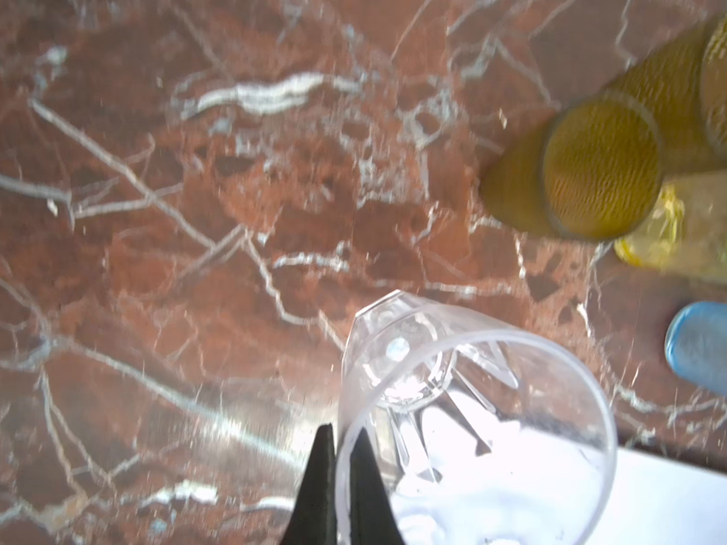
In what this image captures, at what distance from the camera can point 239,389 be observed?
227 mm

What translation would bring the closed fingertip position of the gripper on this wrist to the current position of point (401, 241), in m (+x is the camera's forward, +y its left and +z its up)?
(0.141, -0.034, 0.072)

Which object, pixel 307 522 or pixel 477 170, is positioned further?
pixel 477 170

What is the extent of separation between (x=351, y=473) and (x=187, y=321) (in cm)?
19.0

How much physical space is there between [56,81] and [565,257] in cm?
38.5

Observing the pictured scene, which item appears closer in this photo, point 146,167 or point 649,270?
point 146,167

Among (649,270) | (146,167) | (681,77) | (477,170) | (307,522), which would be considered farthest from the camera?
(649,270)

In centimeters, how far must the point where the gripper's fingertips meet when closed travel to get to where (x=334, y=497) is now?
2.8

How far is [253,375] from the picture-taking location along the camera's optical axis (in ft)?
0.746

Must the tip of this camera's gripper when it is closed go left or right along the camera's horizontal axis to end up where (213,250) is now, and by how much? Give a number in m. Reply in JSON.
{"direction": "left", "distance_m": 0.103}

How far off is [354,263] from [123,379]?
7.25 inches

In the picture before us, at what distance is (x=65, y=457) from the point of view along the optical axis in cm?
21.2

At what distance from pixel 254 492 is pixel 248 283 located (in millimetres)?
154

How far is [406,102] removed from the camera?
0.226m

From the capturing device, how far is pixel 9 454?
8.09 inches

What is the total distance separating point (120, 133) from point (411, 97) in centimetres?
20.3

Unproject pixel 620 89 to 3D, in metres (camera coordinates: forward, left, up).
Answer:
(0.192, -0.155, 0.104)

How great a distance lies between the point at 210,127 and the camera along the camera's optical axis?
8.14 inches

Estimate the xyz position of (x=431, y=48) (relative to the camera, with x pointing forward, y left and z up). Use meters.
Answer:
(0.225, -0.049, 0.153)

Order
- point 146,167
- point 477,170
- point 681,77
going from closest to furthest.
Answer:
point 681,77 → point 146,167 → point 477,170

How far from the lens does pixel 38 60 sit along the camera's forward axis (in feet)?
0.613

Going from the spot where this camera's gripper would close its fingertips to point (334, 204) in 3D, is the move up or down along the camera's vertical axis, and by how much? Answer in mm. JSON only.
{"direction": "up", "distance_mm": 97}

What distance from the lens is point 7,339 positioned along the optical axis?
0.199 meters

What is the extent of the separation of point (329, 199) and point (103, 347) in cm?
18.8

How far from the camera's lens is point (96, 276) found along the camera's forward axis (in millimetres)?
204

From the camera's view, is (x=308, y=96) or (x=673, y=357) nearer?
(x=308, y=96)

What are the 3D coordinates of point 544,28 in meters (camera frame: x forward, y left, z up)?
(0.237, -0.136, 0.172)
